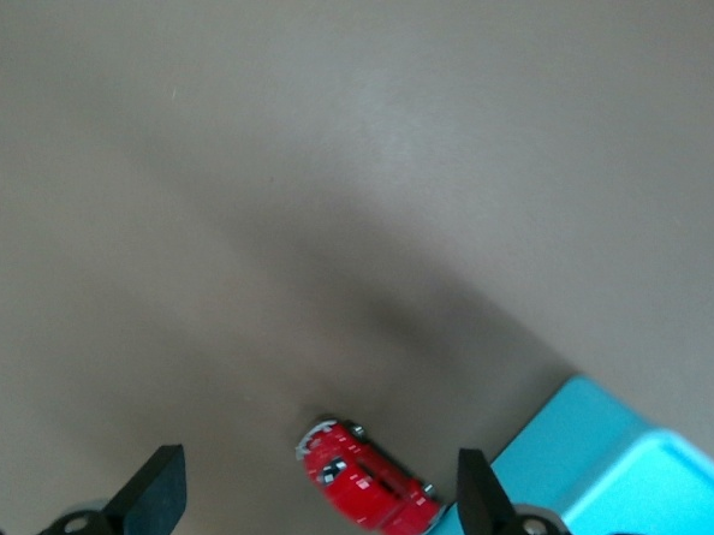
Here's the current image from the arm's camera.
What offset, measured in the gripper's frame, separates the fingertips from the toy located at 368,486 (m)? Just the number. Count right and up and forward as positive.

0.020, -0.088, 0.137

